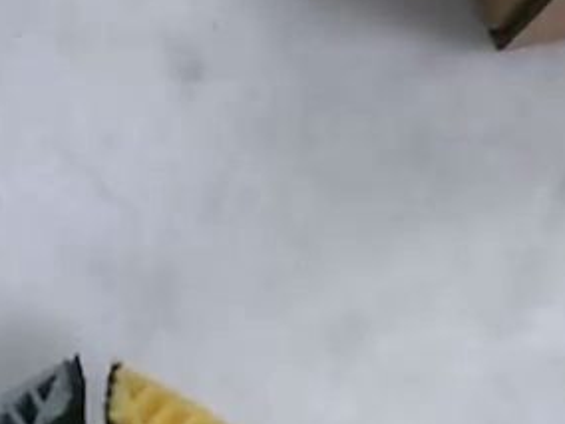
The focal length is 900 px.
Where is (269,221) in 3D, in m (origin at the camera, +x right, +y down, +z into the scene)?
(-0.002, 0.002, 0.168)

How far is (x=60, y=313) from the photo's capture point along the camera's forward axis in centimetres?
16.5

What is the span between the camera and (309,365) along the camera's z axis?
0.535 feet

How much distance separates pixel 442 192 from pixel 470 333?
26 mm

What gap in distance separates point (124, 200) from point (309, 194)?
35mm

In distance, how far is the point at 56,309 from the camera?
0.541 ft

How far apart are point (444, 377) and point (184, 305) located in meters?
0.048

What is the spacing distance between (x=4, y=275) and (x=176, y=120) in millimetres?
44

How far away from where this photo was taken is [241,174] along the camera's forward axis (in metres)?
0.169

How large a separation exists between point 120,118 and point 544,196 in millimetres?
78

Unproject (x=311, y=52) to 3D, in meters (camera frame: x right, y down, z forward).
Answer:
(0.005, -0.030, 0.176)

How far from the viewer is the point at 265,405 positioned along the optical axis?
162 millimetres

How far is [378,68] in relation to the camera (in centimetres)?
17.5

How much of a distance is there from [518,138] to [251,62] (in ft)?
0.165

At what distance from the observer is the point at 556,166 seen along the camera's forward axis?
16.9cm

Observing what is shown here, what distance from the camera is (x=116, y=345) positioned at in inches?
6.44

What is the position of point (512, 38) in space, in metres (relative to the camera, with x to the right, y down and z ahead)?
(0.039, -0.030, 0.165)

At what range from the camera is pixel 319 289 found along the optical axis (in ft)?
0.542
